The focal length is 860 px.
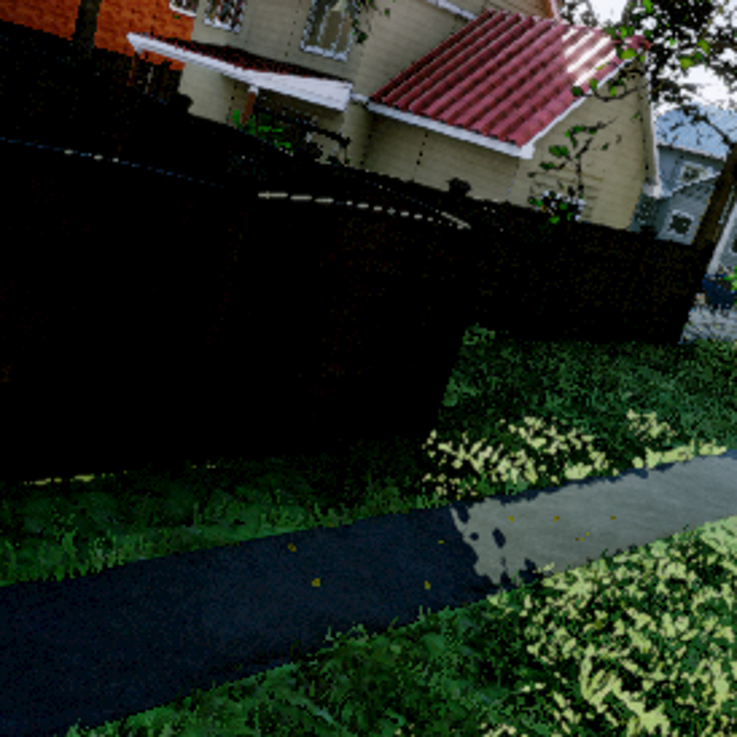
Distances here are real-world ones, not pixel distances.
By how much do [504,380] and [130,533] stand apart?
283 inches

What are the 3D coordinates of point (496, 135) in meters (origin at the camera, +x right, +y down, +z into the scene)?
(3.01, -5.49, 19.95)

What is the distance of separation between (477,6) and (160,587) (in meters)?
22.0

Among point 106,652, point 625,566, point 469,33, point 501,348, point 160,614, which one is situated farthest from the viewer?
point 469,33

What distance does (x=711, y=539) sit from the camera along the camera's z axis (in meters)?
9.53

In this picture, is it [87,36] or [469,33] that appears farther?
[469,33]

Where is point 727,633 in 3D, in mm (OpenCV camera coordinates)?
(3112, 2274, 7547)

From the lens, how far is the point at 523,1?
983 inches

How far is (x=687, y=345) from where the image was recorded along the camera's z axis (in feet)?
66.2

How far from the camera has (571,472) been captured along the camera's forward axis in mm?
9971

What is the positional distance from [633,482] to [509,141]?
11337 millimetres

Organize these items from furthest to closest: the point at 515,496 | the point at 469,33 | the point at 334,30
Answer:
the point at 334,30 > the point at 469,33 > the point at 515,496

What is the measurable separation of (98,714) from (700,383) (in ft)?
47.7

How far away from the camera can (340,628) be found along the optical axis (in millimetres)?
5892

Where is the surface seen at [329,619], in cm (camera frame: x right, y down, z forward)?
(-26, 170, 594)

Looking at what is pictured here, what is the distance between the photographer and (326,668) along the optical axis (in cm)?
540

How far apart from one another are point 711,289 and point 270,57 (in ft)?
56.9

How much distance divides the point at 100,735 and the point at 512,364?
9.86 m

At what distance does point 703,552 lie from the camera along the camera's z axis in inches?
358

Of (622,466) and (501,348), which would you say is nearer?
(622,466)

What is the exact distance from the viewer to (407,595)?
21.4ft

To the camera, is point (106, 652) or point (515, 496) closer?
point (106, 652)

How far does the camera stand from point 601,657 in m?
6.60
